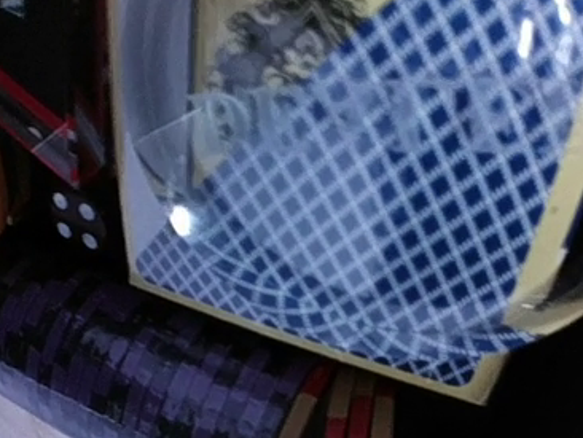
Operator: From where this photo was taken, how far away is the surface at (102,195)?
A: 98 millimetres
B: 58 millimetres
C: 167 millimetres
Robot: A
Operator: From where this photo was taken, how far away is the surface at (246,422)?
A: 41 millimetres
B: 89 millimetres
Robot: B
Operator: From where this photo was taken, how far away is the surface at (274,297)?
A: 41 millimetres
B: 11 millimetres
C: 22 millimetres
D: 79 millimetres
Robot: D
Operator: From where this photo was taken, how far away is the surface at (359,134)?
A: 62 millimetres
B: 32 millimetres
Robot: A
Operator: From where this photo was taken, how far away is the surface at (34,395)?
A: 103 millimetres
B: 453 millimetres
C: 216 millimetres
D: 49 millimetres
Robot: A
